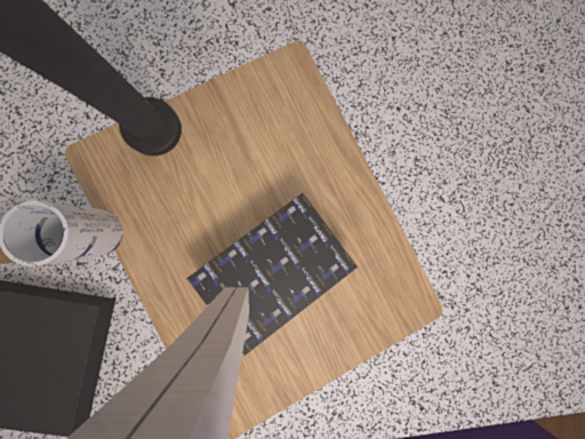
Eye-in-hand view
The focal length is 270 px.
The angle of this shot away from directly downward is 5 degrees.
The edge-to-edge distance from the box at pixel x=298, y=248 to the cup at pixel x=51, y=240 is 130 mm.
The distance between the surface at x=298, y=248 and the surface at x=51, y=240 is 341 mm.
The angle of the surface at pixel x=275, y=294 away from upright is 90 degrees.
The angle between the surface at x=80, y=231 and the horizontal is 90 degrees.
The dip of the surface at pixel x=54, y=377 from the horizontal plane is 0 degrees.
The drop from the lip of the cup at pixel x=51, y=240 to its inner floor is 112 mm.
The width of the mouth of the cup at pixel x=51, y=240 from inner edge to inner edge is 66 mm.
